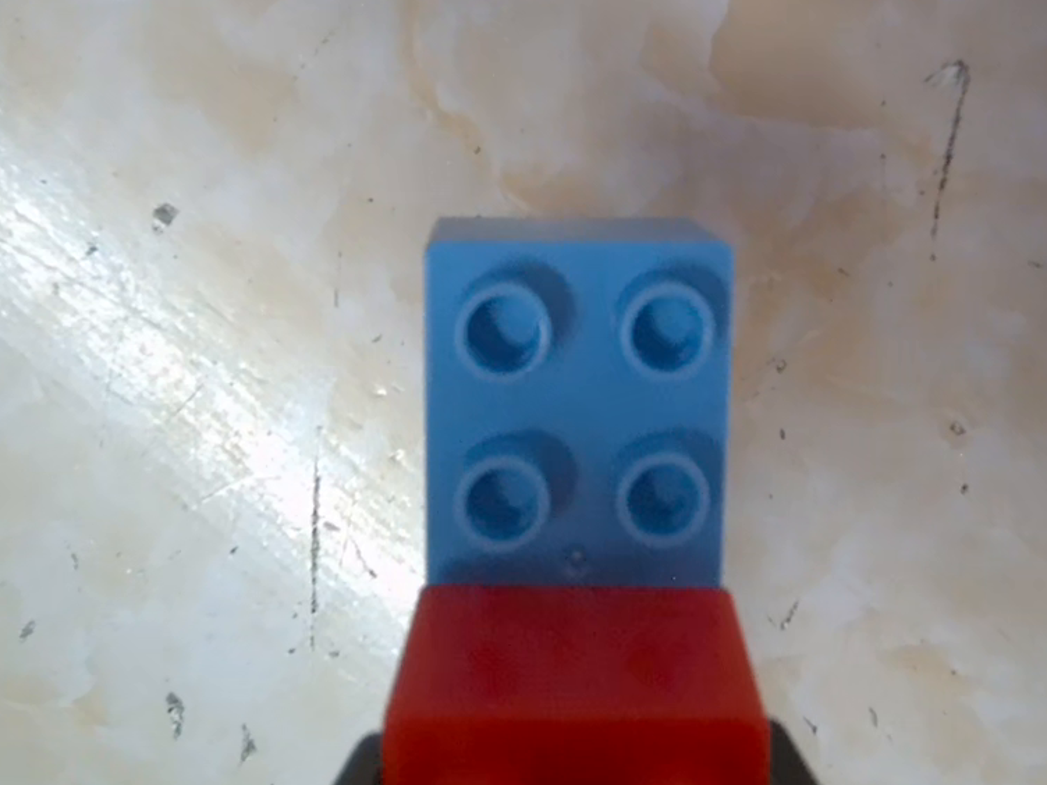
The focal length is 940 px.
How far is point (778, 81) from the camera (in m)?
0.171
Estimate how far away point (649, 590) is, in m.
0.096
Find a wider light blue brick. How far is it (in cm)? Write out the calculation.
Location: (582, 389)
Edge pixels: (425, 402), (729, 404)
Size in the image = sqrt((729 - 425)^2 + (404 - 402)^2) = 304 px
True size ≈ 3.1 cm
Depth = focal length * true size / size in the image = 940 * 3.1 / 304 = 9.6 cm
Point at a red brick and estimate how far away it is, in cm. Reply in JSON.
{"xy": [575, 677], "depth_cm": 8.4}
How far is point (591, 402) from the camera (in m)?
0.097
